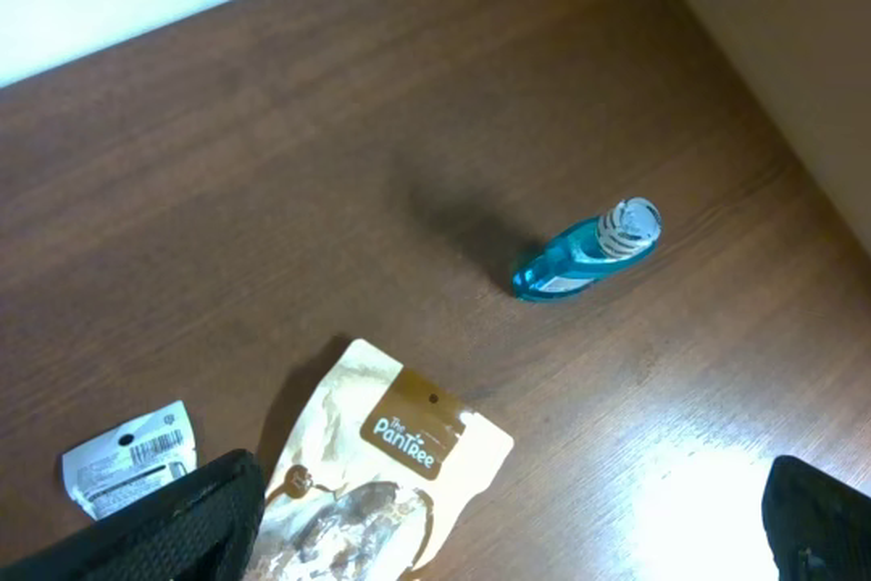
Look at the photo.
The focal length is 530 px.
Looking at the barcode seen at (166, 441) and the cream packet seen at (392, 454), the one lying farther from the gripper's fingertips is the barcode.
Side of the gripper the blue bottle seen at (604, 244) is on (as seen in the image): right
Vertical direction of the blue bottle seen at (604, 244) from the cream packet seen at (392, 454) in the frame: up
